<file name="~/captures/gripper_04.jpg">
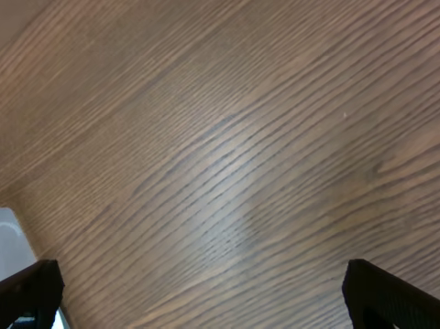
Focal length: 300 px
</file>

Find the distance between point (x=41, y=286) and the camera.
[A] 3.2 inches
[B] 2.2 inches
A

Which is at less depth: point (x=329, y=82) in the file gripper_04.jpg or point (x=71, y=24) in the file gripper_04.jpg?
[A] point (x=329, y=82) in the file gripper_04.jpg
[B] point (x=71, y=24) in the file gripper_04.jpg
A

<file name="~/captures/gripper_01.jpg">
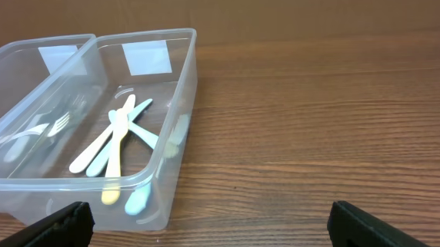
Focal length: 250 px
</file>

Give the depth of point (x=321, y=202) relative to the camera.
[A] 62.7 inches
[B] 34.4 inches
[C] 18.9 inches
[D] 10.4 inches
D

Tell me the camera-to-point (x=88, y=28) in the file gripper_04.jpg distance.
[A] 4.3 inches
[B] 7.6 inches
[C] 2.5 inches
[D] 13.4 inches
D

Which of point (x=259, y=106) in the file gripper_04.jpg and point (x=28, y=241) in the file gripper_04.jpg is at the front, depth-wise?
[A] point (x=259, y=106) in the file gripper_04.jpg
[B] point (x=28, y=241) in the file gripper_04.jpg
A

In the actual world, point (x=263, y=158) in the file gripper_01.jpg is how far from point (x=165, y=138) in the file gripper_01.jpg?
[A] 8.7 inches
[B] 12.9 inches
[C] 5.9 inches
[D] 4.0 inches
C

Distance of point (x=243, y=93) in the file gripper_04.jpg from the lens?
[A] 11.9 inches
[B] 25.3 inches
A

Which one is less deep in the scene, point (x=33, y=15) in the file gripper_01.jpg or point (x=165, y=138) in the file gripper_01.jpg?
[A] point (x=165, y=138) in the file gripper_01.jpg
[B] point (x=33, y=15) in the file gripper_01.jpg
A

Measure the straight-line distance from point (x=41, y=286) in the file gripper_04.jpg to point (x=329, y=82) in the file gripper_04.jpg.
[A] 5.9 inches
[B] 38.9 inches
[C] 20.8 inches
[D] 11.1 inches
D

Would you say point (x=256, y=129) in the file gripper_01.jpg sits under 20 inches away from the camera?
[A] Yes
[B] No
A

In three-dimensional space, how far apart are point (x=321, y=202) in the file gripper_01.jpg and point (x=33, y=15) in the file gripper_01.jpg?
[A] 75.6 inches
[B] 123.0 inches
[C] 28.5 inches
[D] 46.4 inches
C

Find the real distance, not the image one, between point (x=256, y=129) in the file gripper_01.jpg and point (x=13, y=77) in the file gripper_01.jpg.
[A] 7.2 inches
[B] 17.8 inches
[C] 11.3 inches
B

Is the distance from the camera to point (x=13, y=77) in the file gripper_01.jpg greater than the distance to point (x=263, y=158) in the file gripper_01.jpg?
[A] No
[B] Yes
B

